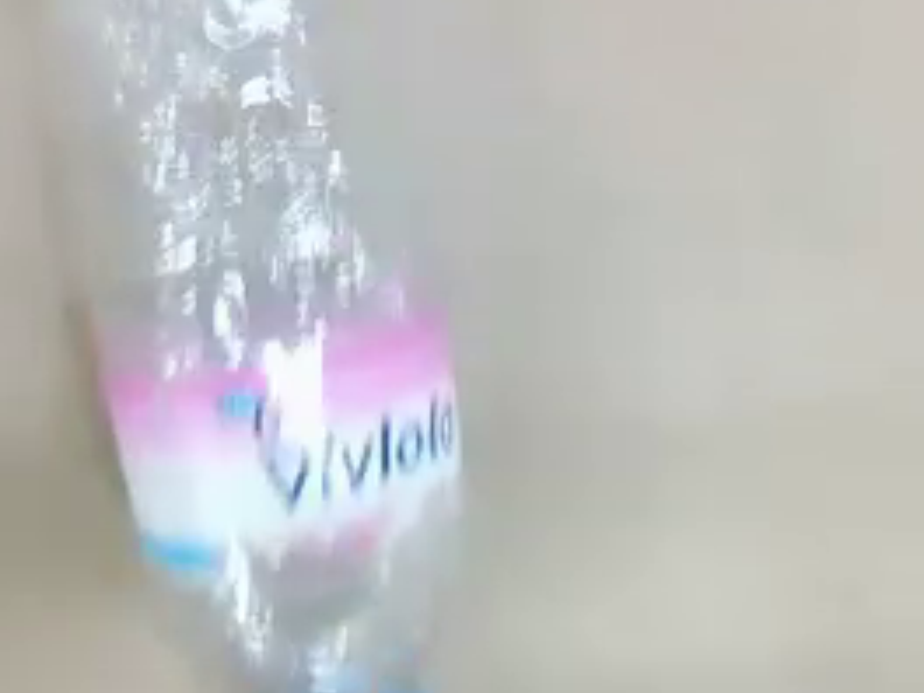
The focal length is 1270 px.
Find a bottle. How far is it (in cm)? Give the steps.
Pixel: (271, 348)
Edges: (102, 388), (432, 308)
Size in pixels = √((432 − 102)² + (388 − 308)²) = 340 px
Physical size ≈ 5.4 cm
Depth = focal length × physical size / size in pixels = 1270 × 5.4 / 340 = 20.2 cm
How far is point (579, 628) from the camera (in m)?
0.272
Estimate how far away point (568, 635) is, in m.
0.272
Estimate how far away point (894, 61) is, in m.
0.263
